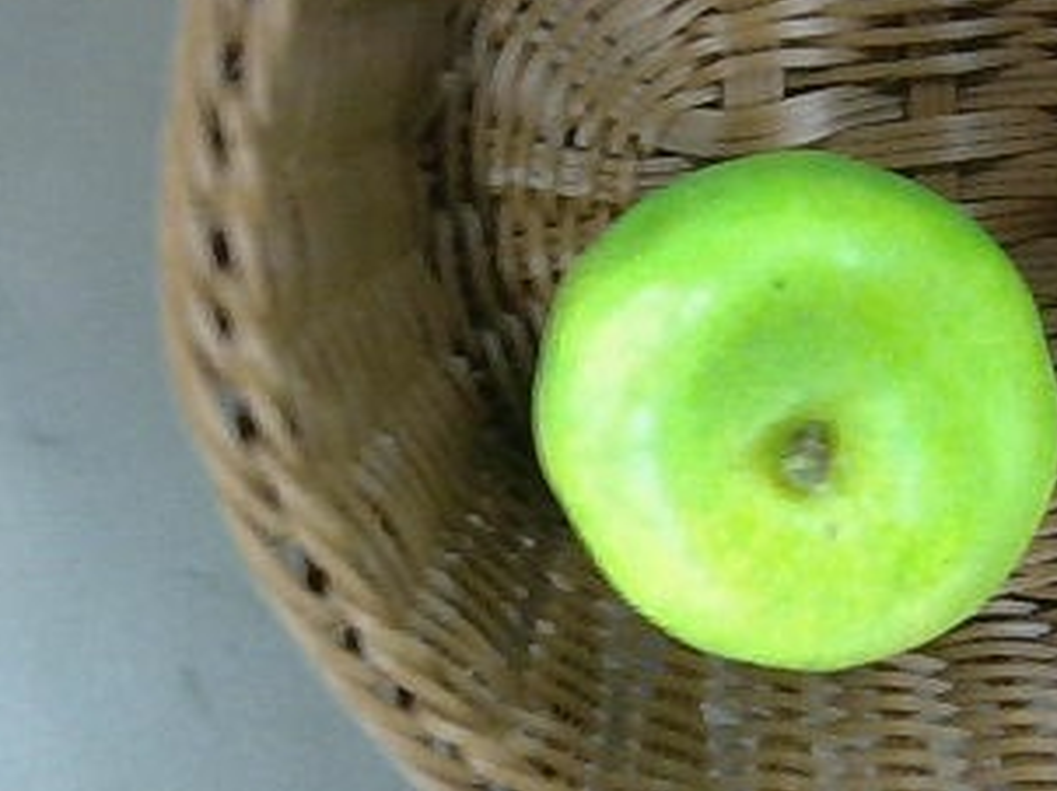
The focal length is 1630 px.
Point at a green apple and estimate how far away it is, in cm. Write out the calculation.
Location: (796, 383)
Endpoints: (686, 181), (918, 644)
Span in the image = √((918 − 686)² + (644 − 181)²) = 518 px
Physical span ≈ 7.8 cm
Distance = focal length × physical span / span in the image = 1630 × 7.8 / 518 = 24.5 cm
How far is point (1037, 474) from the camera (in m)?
0.242
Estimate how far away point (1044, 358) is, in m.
0.242
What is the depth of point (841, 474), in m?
0.238
